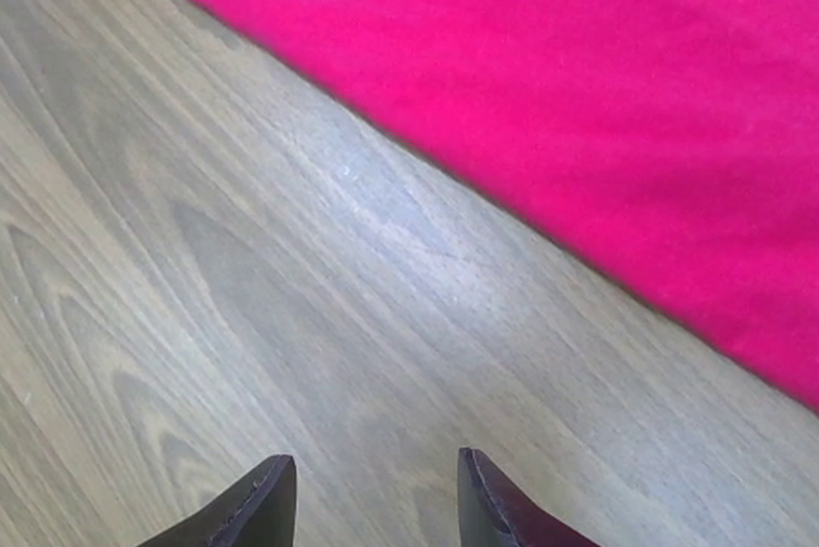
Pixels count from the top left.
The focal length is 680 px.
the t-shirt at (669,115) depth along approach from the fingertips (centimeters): 13.9
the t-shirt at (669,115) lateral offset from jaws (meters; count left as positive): -0.101
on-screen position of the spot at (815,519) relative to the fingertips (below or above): below
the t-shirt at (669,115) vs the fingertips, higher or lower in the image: higher
